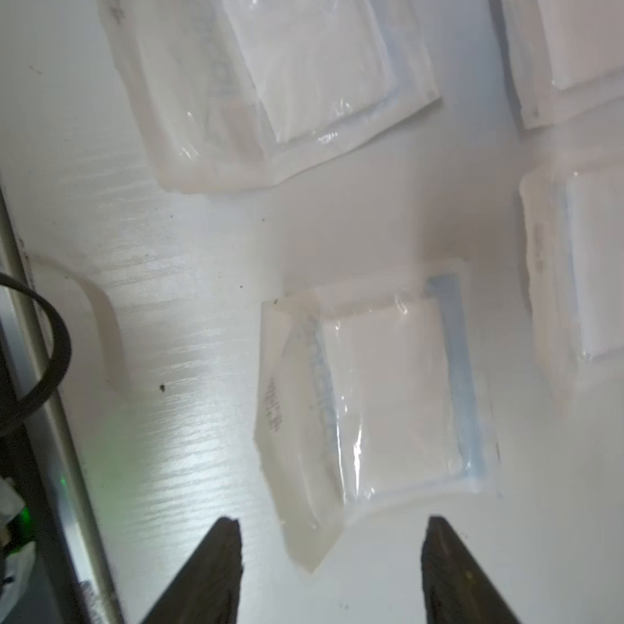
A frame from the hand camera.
**Question:** Find the left/right offset of the gauze packet at <378, 389> relative to the tips of the gripper. [inches] Tell me briefly.
**Answer:** 0.8 inches to the right, more or less.

**Question:** How far must I push the gripper forward so the fingertips line up with the gauze packet at <378, 389>? [inches] Tell me briefly.
**Answer:** Roughly 2.8 inches ahead of the tips.

